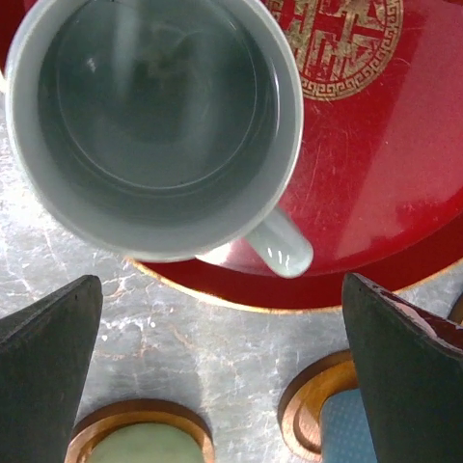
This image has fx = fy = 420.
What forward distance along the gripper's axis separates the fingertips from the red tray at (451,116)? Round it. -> 11 cm
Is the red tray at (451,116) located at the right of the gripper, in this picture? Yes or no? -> yes
